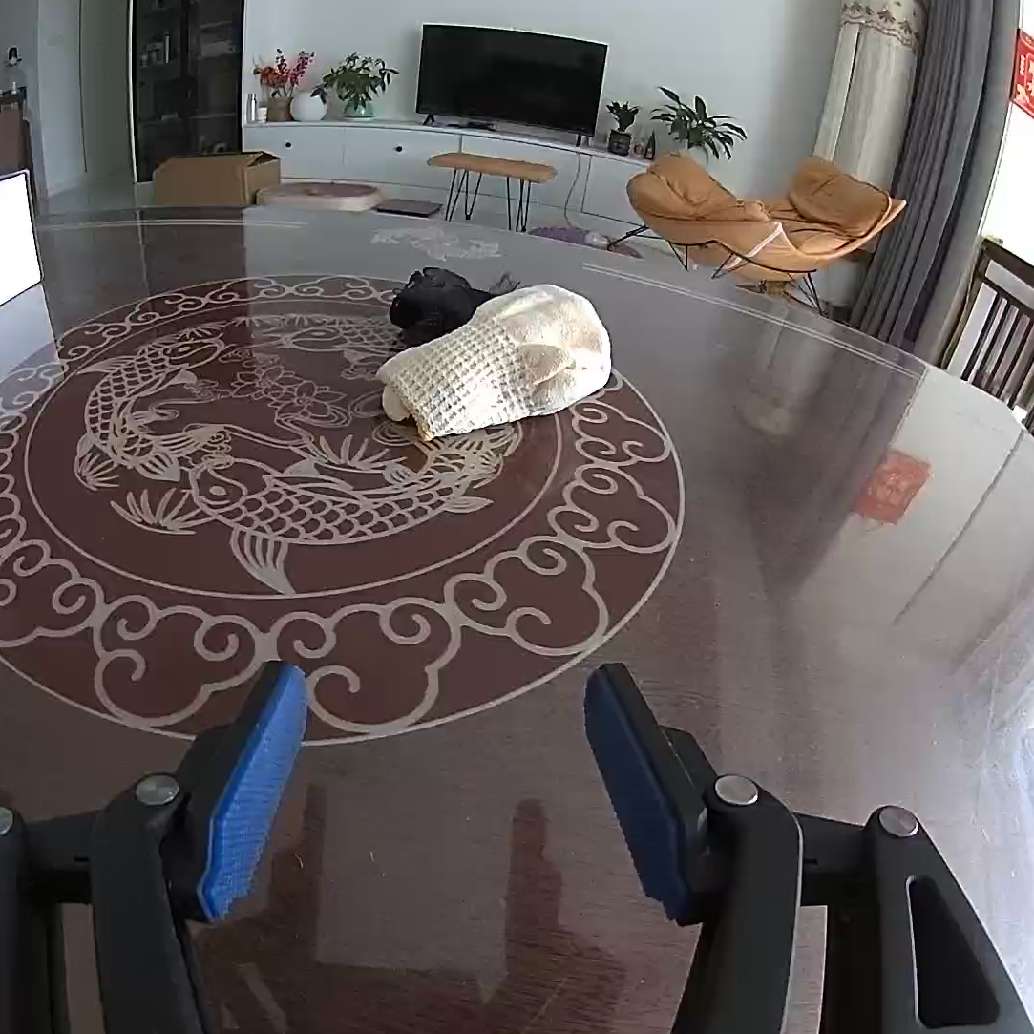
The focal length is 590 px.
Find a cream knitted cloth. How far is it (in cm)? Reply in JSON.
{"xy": [534, 352], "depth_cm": 22.6}
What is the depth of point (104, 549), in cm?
17.9
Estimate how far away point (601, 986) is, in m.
0.10
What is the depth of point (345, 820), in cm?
12.4
